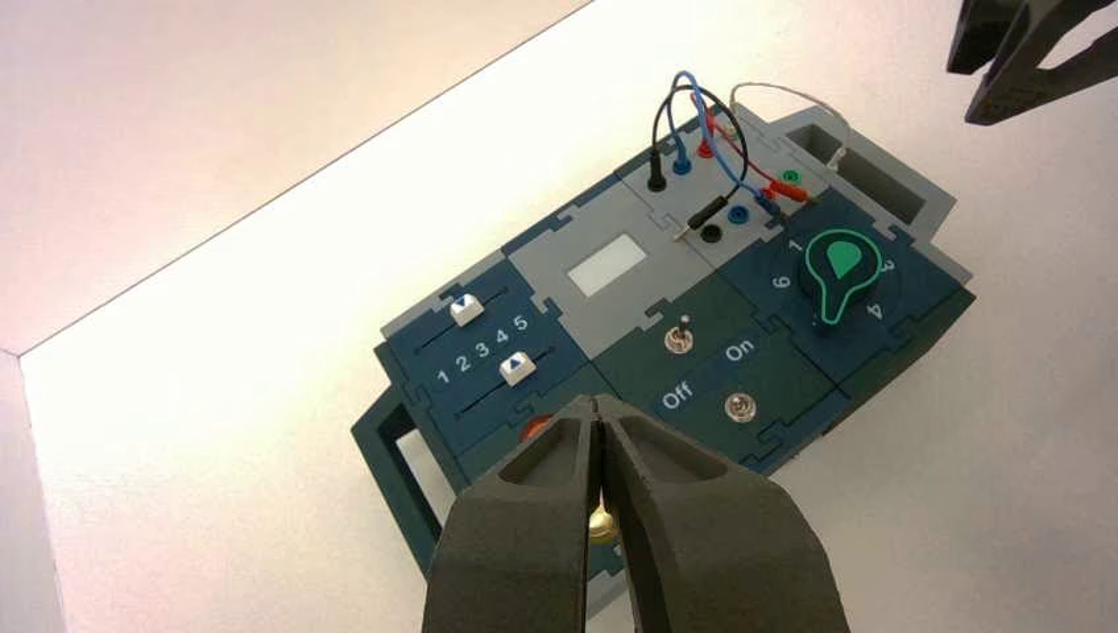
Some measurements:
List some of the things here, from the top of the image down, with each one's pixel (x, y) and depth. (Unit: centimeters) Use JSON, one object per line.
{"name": "black probe cable", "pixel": [657, 181], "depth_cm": 39.7}
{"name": "control panel box", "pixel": [754, 332], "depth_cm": 34.3}

